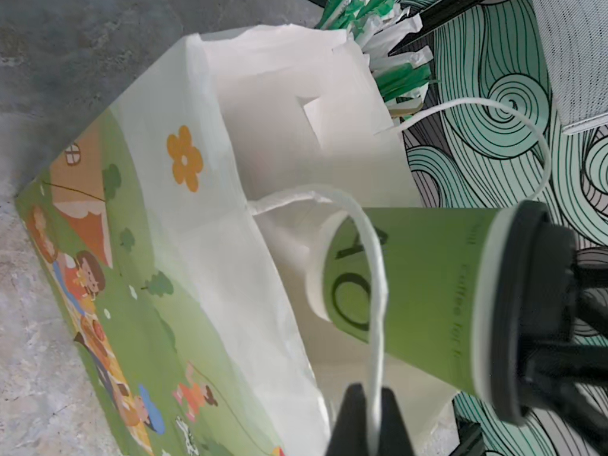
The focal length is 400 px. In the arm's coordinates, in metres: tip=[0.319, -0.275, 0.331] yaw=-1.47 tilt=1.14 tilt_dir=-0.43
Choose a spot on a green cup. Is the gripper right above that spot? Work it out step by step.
Green cup: at (417, 290)
Where the gripper would land: (26, 388)
Error right in the picture: about 0.062 m
Error up in the picture: about 0.036 m
Picture right, in the arm's axes = (cos(yaw), sin(yaw)) = (cos(-1.47), sin(-1.47)) = (0.101, -0.995)
Picture up, in the arm's axes = (-sin(yaw), cos(yaw)) = (0.995, 0.101)
Move = error right * picture right + error up * picture up = 0.062 * (0.101, -0.995) + 0.036 * (0.995, 0.101) = (0.042, -0.058) m
New position = tip + move = (0.319, -0.275) + (0.042, -0.058) = (0.361, -0.333) m
Distance to move = sqrt(0.042^2 + (-0.058)^2) = 0.072 m
Lined up (within 0.02 m)? 0.072 >= 0.02, so no
